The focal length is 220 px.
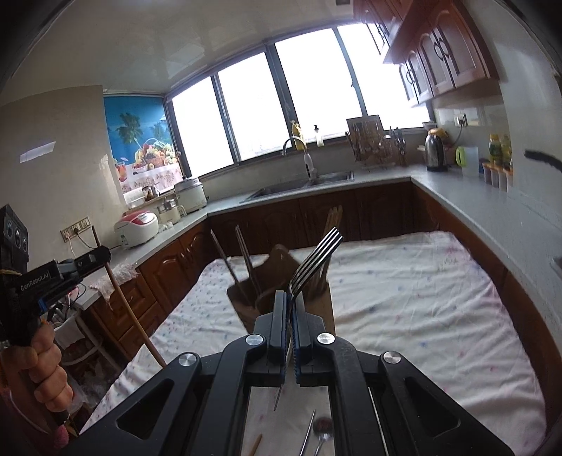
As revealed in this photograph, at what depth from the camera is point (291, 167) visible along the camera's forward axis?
1855mm

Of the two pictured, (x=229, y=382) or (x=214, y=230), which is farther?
(x=214, y=230)

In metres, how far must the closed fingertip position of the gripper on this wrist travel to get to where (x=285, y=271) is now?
0.182

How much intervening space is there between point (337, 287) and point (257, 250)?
115.4 cm

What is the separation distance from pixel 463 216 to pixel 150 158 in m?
2.424

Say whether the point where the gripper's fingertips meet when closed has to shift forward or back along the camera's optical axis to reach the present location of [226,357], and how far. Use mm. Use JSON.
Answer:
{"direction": "back", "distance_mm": 62}

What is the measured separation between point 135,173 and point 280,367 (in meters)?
2.180

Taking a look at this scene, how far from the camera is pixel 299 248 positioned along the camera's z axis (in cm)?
148.5

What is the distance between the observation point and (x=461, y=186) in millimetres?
709

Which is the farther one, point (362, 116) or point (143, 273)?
point (362, 116)

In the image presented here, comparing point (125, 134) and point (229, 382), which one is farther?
point (125, 134)

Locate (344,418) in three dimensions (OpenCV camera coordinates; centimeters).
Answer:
(1.6, 4.8, 4.1)

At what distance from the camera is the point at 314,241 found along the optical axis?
56.40 inches

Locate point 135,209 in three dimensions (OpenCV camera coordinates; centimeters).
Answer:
(-124.5, -25.8, 146.3)

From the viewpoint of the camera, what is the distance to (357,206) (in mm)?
1253

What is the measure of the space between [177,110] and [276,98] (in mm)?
1232

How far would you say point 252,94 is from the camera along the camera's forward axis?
176.2 cm

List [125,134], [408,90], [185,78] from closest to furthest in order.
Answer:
[408,90] < [125,134] < [185,78]

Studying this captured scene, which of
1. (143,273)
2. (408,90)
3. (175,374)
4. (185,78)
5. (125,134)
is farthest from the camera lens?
(185,78)

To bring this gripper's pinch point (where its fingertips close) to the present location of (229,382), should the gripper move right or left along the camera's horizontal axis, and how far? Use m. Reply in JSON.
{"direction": "left", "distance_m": 0.019}

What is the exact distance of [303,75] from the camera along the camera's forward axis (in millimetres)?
1561

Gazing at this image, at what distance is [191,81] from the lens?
5.761ft

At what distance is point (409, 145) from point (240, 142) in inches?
62.63

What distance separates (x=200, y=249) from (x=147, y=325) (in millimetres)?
666

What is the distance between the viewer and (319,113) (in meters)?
1.695

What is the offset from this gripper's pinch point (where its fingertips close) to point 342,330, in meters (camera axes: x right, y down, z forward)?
(0.101, 0.126, 0.226)

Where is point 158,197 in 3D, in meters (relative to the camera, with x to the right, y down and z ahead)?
(-1.126, -0.380, 1.656)
